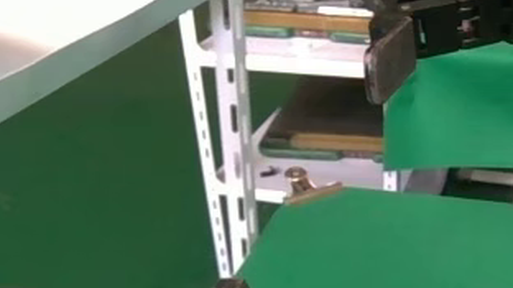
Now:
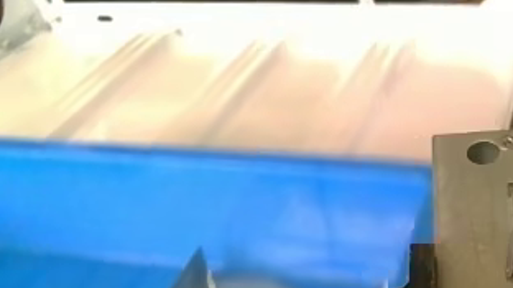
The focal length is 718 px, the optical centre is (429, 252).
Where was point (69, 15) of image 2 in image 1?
out of view
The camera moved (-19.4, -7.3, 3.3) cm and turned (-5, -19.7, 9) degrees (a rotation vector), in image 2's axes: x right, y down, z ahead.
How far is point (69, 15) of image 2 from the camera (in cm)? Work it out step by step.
Same point in image 1: out of view, so can't triangulate
Estimated depth ~ 78.4 cm
